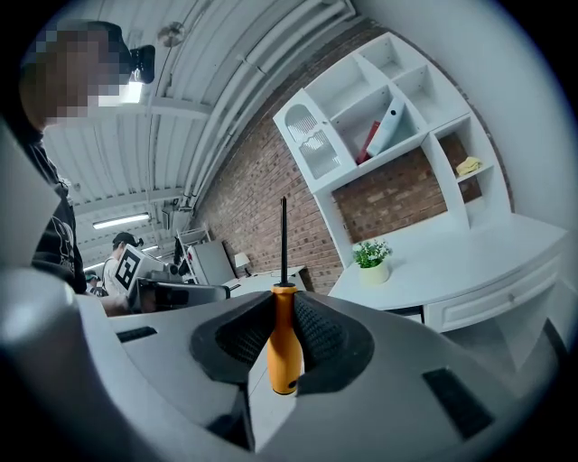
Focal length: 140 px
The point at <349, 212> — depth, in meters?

0.987

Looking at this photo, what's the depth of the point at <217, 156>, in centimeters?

170.0

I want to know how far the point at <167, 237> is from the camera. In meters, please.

3.946

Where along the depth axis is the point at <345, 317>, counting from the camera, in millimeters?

62

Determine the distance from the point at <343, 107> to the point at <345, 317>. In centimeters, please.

117.3

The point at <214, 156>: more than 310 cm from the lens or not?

No.

